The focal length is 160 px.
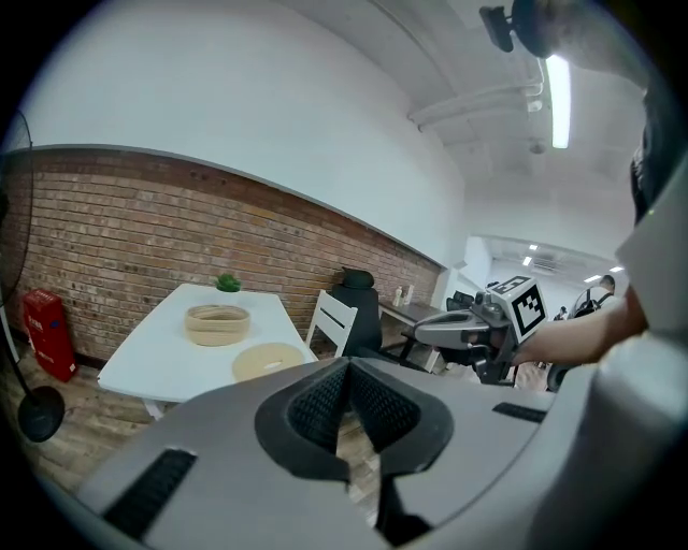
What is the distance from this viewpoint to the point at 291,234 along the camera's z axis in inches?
42.68

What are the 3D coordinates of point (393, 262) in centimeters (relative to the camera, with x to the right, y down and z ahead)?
(54.2, -14.7, 182.2)

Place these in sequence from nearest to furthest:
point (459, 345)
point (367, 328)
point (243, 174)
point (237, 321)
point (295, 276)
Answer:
point (459, 345) < point (237, 321) < point (243, 174) < point (295, 276) < point (367, 328)

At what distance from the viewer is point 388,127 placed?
46.65 inches

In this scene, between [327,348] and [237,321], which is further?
[327,348]

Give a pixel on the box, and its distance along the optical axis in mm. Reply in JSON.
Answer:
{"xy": [216, 323], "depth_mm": 399}

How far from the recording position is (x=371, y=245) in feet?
5.108

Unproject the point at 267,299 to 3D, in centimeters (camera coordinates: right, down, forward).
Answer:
(-49.2, 14.7, 93.6)

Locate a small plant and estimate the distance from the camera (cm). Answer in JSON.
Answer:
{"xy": [228, 283], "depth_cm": 61.0}

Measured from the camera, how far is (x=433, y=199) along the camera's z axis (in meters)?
1.839

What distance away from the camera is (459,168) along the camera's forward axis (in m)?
2.133

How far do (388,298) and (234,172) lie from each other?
184.6cm

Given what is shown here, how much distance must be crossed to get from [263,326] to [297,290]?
0.581 m

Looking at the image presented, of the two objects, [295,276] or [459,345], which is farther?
[295,276]

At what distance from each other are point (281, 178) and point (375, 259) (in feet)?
3.696

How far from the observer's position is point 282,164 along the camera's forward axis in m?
0.809

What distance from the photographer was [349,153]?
1041 millimetres

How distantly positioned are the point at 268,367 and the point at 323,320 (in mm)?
652

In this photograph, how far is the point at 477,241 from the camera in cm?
331.9

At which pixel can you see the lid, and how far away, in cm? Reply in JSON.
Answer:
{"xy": [269, 361], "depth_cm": 42.9}
